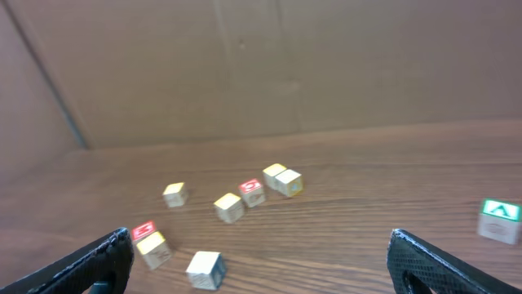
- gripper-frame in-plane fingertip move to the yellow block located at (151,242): Left 15 centimetres / down 20 centimetres
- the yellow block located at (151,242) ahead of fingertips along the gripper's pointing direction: 20 centimetres
